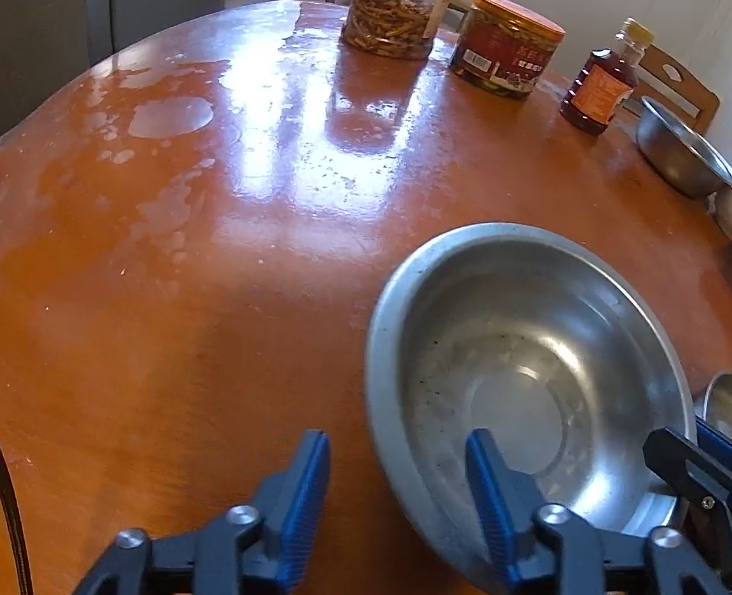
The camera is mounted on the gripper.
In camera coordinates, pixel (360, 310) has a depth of 16.8 cm.
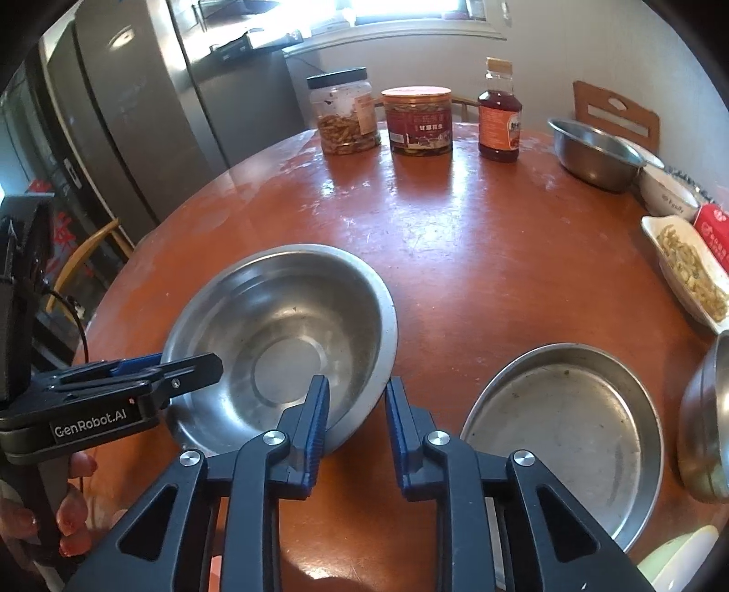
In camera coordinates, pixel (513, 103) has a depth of 24.6 cm.
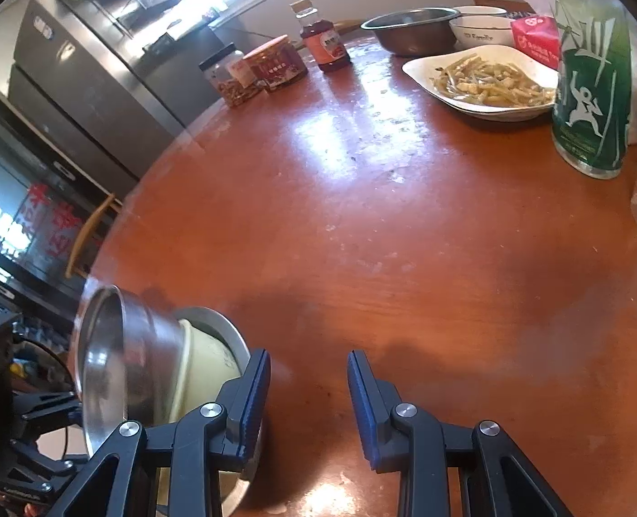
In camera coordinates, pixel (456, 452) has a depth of 5.9 cm.
